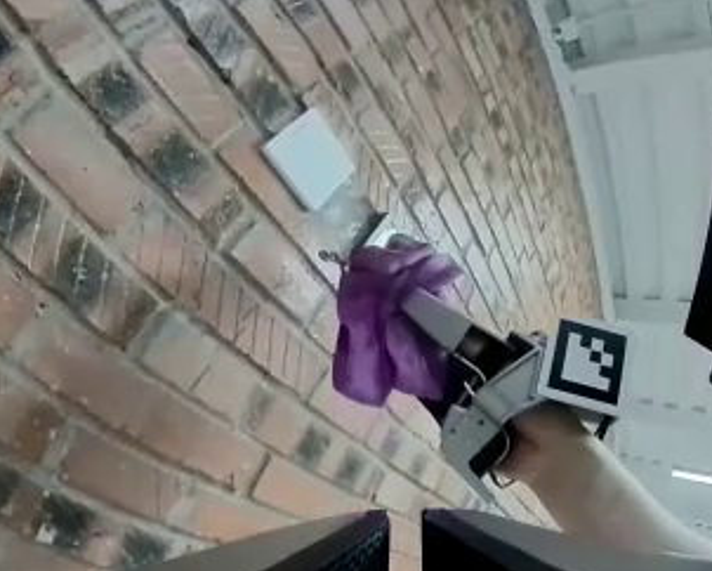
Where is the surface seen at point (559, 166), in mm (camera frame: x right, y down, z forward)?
(653, -402, 1029)

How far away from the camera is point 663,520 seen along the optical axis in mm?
177

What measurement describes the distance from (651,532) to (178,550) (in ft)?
1.402

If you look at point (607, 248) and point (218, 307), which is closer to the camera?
point (218, 307)

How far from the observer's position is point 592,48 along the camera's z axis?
1.159 meters

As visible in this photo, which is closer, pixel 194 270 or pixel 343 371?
pixel 343 371

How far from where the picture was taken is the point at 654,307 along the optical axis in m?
1.795

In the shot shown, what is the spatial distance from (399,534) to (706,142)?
1.869 metres

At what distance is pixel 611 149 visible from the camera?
1.399m

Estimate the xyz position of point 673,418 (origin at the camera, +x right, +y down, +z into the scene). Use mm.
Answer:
(2622, 1071, 2159)

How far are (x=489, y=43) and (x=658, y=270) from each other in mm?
1761

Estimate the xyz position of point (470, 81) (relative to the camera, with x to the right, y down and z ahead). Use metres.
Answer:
(0.220, -0.414, 0.646)

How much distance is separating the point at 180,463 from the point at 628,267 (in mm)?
2305

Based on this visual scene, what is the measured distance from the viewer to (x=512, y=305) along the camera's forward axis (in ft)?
2.566

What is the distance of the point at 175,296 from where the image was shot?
1.014 feet

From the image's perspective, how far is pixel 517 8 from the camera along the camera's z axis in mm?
832

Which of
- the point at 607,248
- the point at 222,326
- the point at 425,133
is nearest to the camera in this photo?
the point at 222,326

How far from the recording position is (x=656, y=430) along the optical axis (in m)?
2.371

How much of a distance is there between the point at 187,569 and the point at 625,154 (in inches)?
77.36

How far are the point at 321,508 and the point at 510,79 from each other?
98.3 cm

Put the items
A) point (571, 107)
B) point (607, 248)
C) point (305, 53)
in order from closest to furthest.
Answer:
1. point (305, 53)
2. point (571, 107)
3. point (607, 248)

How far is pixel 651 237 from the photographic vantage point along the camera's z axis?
1537mm

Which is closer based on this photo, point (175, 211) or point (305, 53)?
point (175, 211)
